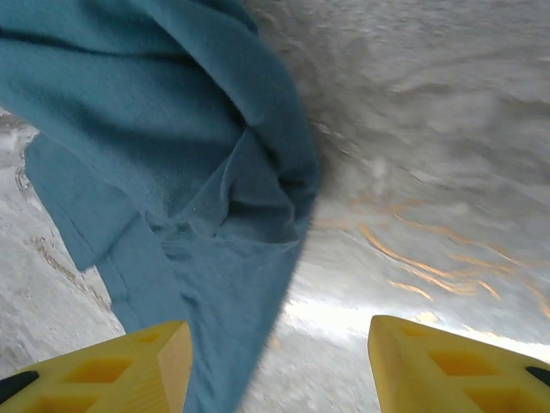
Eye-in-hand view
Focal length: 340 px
- Relative move from jaws to the blue cloth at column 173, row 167 in inches? Just the number. Count left and down and forward as positive.
= (1.6, -1.2, 2.2)
